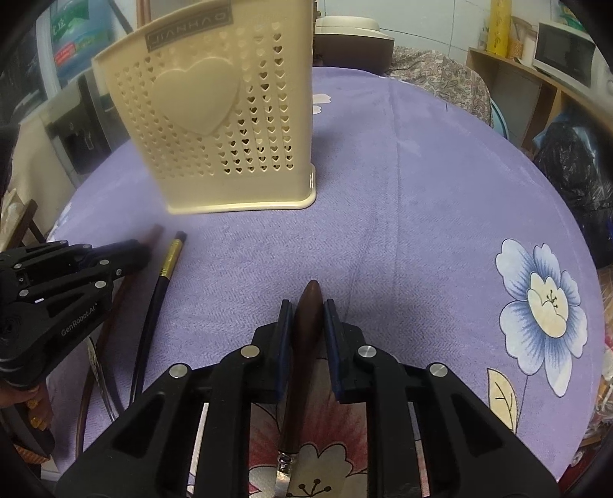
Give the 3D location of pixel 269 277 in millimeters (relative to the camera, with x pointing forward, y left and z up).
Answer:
(145, 24, -18)

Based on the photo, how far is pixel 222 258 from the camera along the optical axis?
0.154 meters

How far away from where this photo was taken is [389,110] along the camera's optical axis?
0.300 meters

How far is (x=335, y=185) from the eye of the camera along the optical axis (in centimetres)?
19.4

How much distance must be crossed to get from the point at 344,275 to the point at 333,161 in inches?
4.92

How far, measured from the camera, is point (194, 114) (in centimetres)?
11.3

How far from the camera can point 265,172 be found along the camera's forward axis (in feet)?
0.506

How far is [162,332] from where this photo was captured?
0.121m

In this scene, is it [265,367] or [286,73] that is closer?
[265,367]

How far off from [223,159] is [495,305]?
8.34 inches

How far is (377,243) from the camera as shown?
0.156 metres

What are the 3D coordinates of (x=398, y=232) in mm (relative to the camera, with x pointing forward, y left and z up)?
(161, -66, 11)

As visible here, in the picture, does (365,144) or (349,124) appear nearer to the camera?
(365,144)

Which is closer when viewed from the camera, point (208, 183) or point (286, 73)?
point (286, 73)

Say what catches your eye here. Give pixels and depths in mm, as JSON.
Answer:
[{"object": "chopstick", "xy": [169, 264], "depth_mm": 147}, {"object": "spoon", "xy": [308, 303], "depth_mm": 125}]

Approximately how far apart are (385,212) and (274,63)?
0.427 feet

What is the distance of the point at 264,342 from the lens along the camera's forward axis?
8.5cm

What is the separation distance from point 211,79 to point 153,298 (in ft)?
0.460
